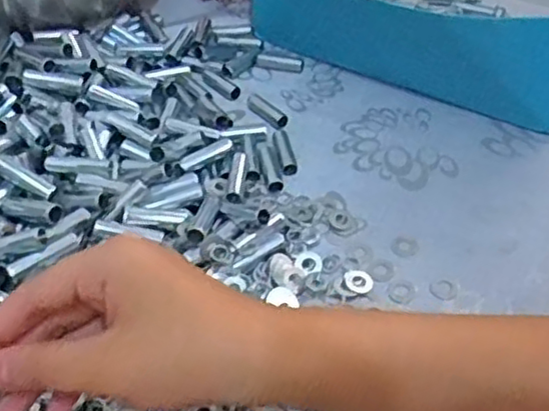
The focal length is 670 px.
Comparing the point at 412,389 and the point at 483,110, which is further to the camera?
the point at 483,110

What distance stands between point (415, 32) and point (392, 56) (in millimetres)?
39

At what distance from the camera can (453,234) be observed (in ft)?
1.392

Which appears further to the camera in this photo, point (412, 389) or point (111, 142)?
point (111, 142)

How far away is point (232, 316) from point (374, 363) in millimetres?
62

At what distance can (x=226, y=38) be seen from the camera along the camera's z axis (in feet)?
1.957

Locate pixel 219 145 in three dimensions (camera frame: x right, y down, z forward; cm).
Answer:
(-3.8, -4.3, 47.8)

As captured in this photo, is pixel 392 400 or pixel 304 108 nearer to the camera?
pixel 392 400

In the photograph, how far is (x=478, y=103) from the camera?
19.77 inches

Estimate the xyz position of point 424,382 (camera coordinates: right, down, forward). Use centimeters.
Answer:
(6.5, 7.5, 29.0)

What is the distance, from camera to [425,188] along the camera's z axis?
45.2cm

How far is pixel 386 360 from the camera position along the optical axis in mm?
285

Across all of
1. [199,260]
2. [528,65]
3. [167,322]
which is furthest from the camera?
[528,65]

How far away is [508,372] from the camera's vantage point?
290 millimetres

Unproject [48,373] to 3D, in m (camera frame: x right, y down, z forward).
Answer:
(-0.088, 0.065, 0.283)

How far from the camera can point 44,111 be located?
1.564 feet

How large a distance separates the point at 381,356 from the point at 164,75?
0.352 metres

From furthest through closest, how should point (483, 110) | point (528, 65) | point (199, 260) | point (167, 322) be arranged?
point (483, 110) → point (528, 65) → point (199, 260) → point (167, 322)

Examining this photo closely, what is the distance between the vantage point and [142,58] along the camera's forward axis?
1.875ft

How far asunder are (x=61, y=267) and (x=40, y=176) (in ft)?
0.544

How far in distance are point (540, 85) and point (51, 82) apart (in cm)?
35.4

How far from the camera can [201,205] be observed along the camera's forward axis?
0.446 meters

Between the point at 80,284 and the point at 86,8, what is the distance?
374mm
